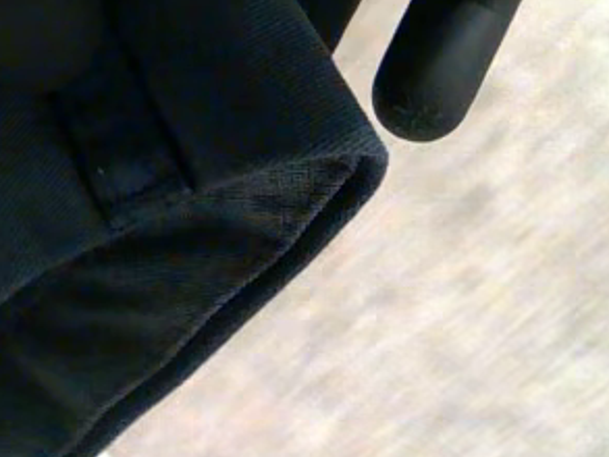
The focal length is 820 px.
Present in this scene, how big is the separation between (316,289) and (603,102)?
0.903 ft

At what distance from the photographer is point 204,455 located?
2.433ft

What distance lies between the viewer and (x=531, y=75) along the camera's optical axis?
2.276 ft

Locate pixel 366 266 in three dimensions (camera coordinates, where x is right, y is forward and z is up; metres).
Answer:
(0.050, 0.717, -0.030)

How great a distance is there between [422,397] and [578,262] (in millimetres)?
163

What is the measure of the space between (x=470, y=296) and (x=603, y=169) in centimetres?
14.4

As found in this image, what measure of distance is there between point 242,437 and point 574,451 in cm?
26.1

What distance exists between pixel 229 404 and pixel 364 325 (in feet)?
0.449

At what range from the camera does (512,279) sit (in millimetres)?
698

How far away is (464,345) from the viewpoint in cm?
70.4

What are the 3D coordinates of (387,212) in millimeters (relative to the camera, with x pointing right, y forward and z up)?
(67, 714, 15)

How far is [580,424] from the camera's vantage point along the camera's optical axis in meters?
0.691

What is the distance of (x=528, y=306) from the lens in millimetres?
696

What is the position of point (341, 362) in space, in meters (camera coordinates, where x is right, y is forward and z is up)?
(0.028, 0.721, -0.110)

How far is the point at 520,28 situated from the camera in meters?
0.694

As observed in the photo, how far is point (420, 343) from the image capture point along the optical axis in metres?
0.710

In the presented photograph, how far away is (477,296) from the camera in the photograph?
2.304 feet
